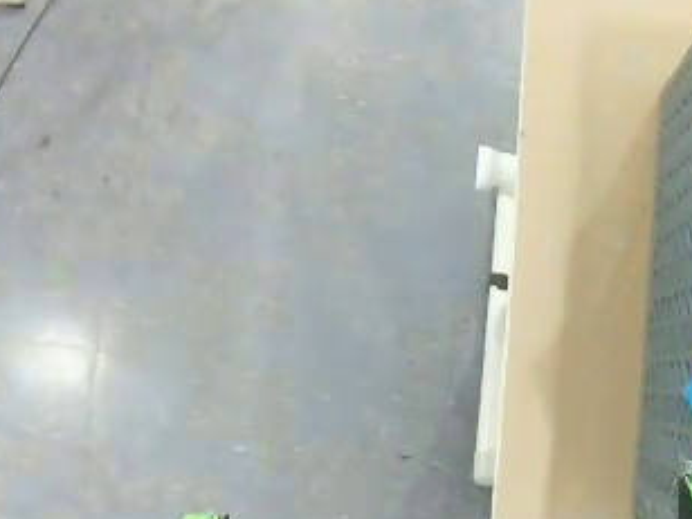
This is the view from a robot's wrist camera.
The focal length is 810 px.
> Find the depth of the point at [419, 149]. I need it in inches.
54 inches
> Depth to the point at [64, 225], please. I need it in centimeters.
140 centimeters
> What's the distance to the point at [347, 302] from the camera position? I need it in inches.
53 inches
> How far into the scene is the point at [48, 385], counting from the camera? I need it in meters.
1.36 meters
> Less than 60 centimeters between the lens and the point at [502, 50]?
Nope
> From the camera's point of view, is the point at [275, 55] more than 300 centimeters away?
Nope
